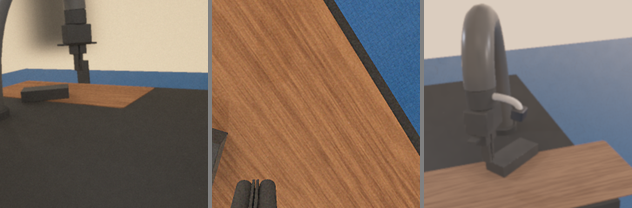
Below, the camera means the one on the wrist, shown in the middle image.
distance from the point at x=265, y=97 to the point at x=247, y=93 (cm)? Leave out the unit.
2
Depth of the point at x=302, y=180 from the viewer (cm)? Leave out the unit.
22
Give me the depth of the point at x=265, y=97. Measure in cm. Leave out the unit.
19
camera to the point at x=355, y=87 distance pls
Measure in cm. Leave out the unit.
21
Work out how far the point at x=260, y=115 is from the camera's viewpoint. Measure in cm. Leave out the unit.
20
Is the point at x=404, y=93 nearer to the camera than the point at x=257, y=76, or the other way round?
point at x=257, y=76
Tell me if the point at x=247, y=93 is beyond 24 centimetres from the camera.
no
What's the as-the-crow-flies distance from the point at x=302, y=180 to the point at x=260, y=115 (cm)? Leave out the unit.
9
